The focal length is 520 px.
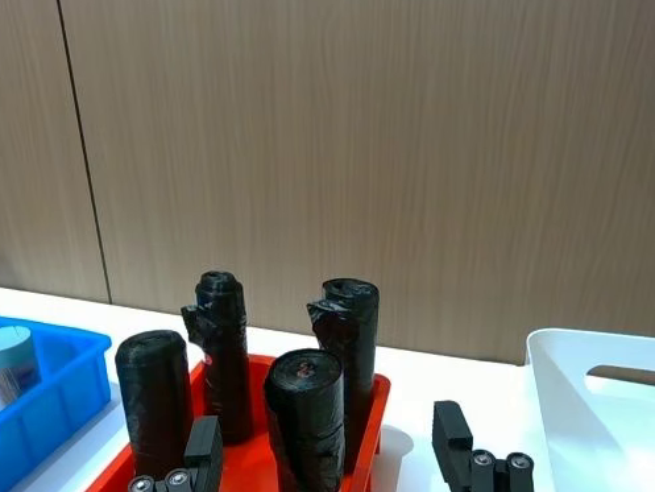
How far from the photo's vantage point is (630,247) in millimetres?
526

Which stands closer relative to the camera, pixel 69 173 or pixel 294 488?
pixel 294 488

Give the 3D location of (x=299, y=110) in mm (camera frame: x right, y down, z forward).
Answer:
(-31, -150, 581)

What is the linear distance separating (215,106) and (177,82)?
55mm

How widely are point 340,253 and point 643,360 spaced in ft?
1.064

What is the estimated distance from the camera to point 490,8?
49.6 cm

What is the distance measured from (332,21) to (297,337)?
0.376 meters

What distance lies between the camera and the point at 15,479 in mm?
419

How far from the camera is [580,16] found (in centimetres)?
47.7

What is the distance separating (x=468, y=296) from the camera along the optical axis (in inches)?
23.38

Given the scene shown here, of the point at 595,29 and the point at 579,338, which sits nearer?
the point at 579,338

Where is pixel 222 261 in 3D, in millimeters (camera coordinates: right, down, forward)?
(-138, 21, 674)

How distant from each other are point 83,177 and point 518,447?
2.020 ft

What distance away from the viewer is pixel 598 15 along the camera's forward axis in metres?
0.472

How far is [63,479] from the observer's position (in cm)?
43.1

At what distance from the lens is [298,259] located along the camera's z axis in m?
0.641

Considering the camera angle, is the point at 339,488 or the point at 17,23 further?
the point at 17,23
